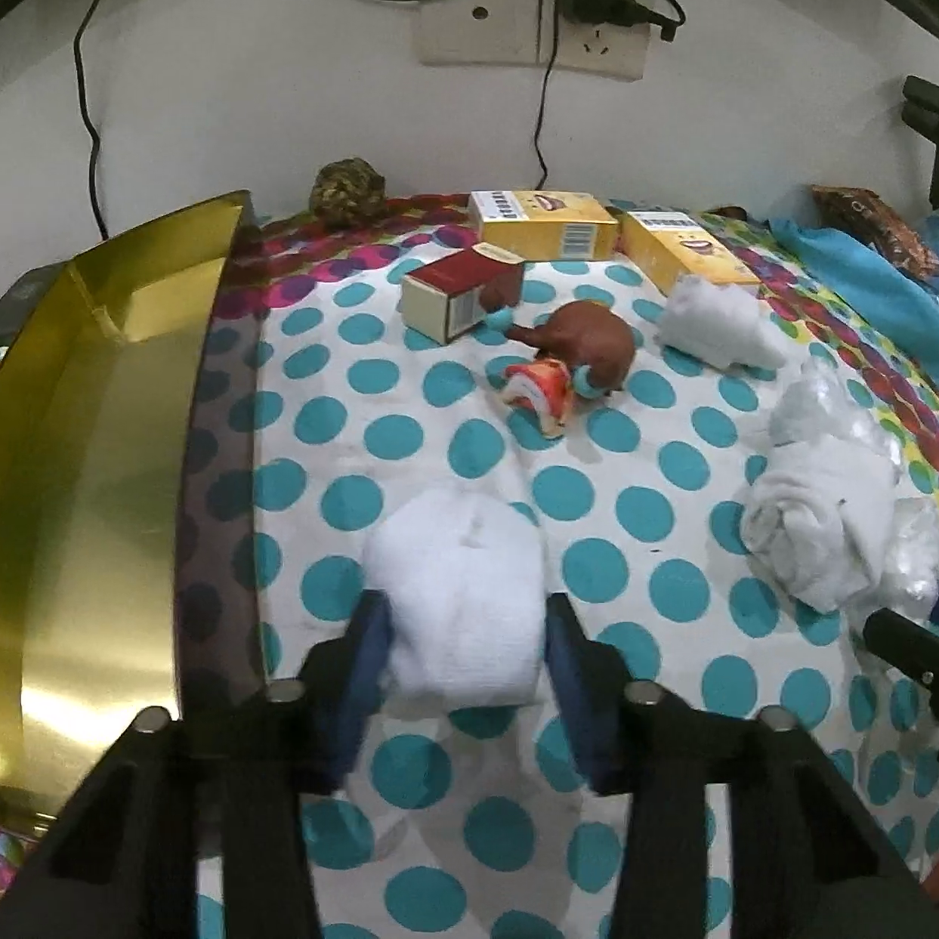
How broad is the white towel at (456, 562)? 3.8 centimetres
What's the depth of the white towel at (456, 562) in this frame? 11.1 centimetres
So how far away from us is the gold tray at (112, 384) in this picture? 20.5 centimetres
